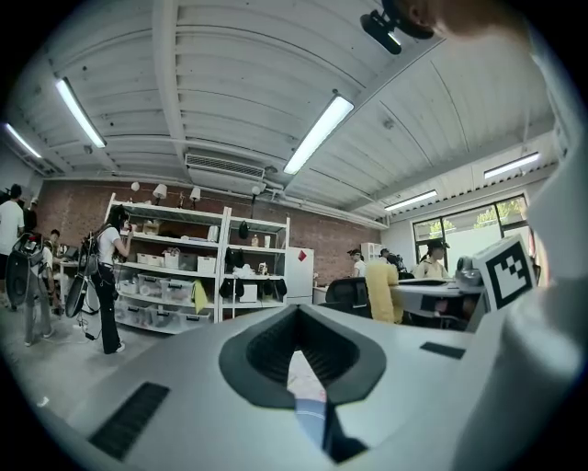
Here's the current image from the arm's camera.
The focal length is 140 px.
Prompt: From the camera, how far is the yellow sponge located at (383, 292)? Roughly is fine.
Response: About 0.14 m from the camera.

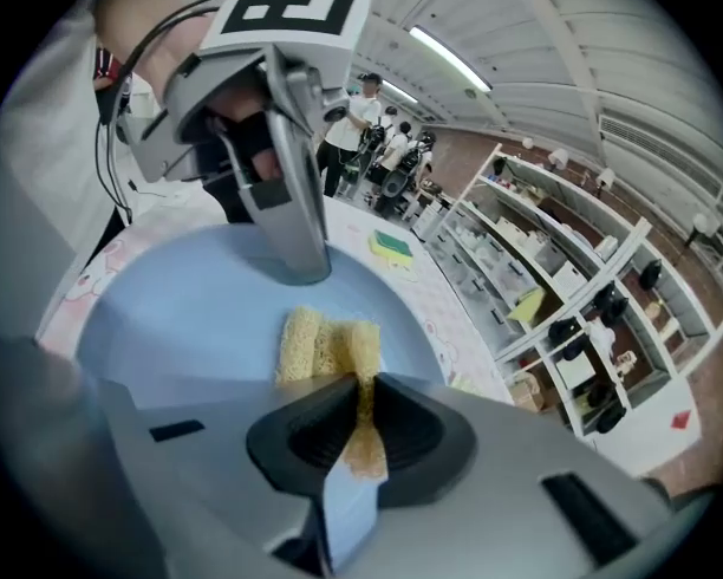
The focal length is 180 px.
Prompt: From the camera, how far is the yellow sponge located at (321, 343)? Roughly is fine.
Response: About 0.12 m from the camera.

